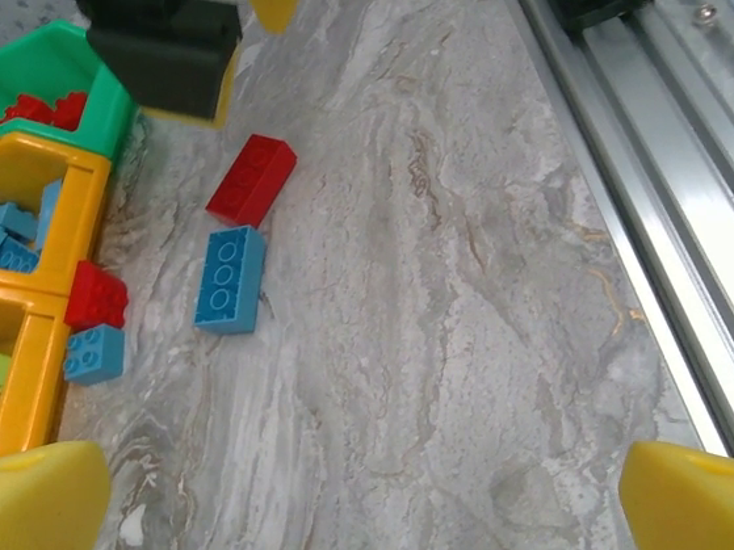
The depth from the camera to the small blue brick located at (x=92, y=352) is 32.8 cm.
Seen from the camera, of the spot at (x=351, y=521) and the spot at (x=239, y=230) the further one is the spot at (x=239, y=230).
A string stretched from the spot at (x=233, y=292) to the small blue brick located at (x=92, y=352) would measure 10.7 cm.
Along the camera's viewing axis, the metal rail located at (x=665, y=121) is 27.6 cm out.
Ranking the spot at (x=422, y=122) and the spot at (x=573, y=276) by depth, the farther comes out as the spot at (x=422, y=122).
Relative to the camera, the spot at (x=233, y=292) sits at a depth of 30.8 cm.
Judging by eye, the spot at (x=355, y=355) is 28.3 cm from the camera.
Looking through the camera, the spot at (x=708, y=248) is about 24.2 cm away.
